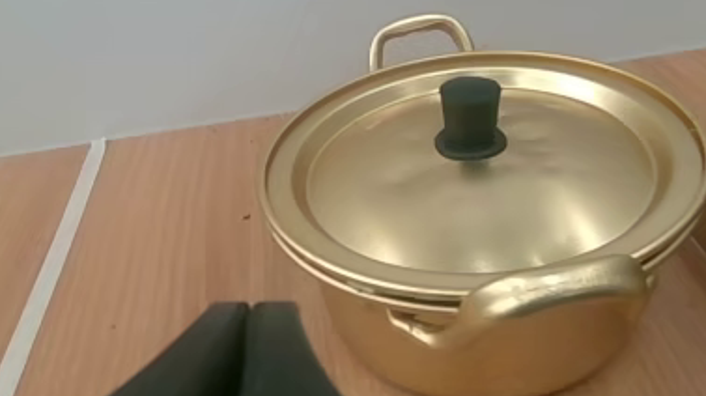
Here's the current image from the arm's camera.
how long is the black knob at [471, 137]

3.1 centimeters.

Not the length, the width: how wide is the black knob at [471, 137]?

2.0 centimeters.

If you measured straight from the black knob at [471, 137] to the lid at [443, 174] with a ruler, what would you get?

1.8 centimeters.

